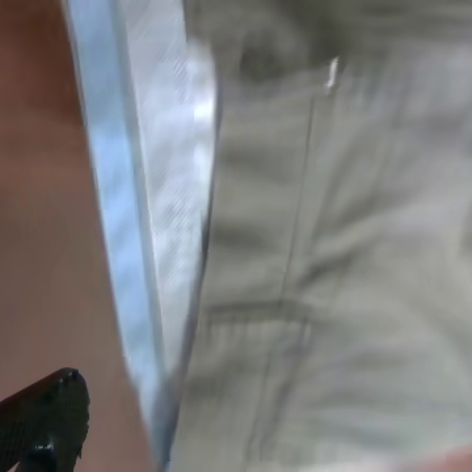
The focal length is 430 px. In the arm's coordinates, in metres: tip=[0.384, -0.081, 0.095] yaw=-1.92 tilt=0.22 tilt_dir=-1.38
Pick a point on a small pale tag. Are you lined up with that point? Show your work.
Small pale tag: pixel (333, 72)
Spot straight below the gripper: (235, 233)
Error right in the image ≈ 0.041 m
Error up in the image ≈ 0.068 m
Image right, in the arm's axes = (cos(yaw), sin(yaw)) = (cos(-1.92), sin(-1.92)) = (-0.342, -0.940)
Image up, in the arm's axes = (-sin(yaw), cos(yaw)) = (0.940, -0.342)
Move = error right · image right + error up · image up = 0.041 · (-0.342, -0.940) + 0.068 · (0.940, -0.342) = (0.050, -0.062) m
New position = tip + move = (0.384, -0.081) + (0.050, -0.062) = (0.434, -0.143) m
Length of the move = √(0.050² + (-0.062)²) = 0.080 m
Lined up (within 0.02 m)? 0.080 ≥ 0.02, so no
